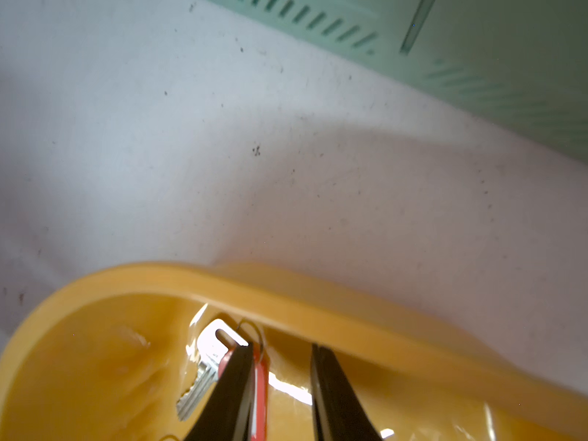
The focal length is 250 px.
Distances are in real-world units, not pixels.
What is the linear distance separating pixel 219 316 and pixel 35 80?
151mm

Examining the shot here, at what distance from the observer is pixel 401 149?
9.9 centimetres

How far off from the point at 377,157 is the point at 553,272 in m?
0.07

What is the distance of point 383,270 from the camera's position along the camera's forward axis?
10.3 cm

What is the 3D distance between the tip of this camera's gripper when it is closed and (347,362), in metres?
0.03

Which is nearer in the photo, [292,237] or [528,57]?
[528,57]

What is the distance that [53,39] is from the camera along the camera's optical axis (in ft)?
0.41

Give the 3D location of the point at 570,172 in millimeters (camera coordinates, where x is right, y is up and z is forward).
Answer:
(99, 16, 91)

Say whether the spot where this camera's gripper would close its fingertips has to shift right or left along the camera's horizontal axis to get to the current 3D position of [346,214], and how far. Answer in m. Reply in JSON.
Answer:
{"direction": "right", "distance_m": 0.024}

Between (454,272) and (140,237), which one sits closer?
(454,272)

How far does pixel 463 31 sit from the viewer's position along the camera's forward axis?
0.07m

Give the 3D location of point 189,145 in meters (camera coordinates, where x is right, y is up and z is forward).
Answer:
(-0.049, 0.032, 0.114)

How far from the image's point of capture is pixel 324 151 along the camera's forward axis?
4.10 inches

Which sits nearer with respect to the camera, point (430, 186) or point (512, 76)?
point (512, 76)

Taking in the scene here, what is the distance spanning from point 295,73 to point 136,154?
0.08 meters

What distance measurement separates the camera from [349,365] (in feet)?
0.34

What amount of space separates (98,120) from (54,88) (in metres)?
0.03

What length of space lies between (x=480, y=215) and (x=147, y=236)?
0.14 m

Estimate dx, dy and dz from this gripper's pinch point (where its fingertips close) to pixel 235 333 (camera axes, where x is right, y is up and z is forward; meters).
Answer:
(-0.025, 0.003, 0.016)

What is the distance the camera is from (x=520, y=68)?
2.74 inches

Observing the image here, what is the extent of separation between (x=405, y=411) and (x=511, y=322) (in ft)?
0.17

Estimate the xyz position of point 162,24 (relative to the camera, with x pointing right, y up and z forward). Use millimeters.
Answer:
(-61, 85, 113)

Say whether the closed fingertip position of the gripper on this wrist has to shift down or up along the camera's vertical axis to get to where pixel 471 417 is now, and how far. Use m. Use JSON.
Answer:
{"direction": "down", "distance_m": 0.020}

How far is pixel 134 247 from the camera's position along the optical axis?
0.12 meters

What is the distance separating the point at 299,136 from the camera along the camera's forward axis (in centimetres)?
10.6
